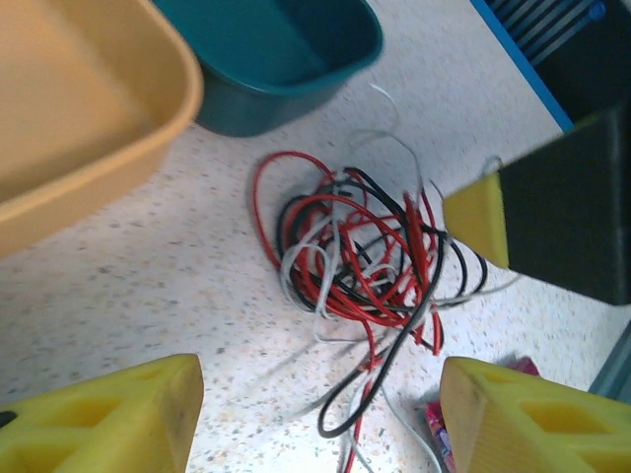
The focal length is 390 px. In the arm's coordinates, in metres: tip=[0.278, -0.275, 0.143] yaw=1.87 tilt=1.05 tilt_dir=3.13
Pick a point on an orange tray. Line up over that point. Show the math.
Orange tray: pixel (102, 81)
Spot straight below the gripper: (202, 408)
Error right in the picture: about -0.091 m
Error up in the picture: about 0.180 m
Picture right, in the arm's axes = (cos(yaw), sin(yaw)) = (cos(1.87), sin(1.87)) = (-0.295, 0.956)
Picture up, in the arm's axes = (-sin(yaw), cos(yaw)) = (-0.956, -0.295)
Move = error right * picture right + error up * picture up = -0.091 * (-0.295, 0.956) + 0.180 * (-0.956, -0.295) = (-0.145, -0.140) m
Target = tip + move = (0.278, -0.275) + (-0.145, -0.140) = (0.133, -0.415) m
Distance to move = sqrt((-0.145)^2 + (-0.140)^2) = 0.202 m
Lined up before the move (within 0.02 m)? 0.202 >= 0.02, so no
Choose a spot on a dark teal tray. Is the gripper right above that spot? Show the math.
Dark teal tray: pixel (274, 58)
Spot straight below the gripper: (202, 408)
Error right in the picture: about 0.015 m
Error up in the picture: about 0.263 m
Picture right, in the arm's axes = (cos(yaw), sin(yaw)) = (cos(1.87), sin(1.87)) = (-0.295, 0.956)
Picture up, in the arm's axes = (-sin(yaw), cos(yaw)) = (-0.956, -0.295)
Move = error right * picture right + error up * picture up = 0.015 * (-0.295, 0.956) + 0.263 * (-0.956, -0.295) = (-0.256, -0.063) m
Target = tip + move = (0.278, -0.275) + (-0.256, -0.063) = (0.022, -0.338) m
Distance to move = sqrt((-0.256)^2 + (-0.063)^2) = 0.264 m
Lined up (within 0.02 m)? 0.264 >= 0.02, so no
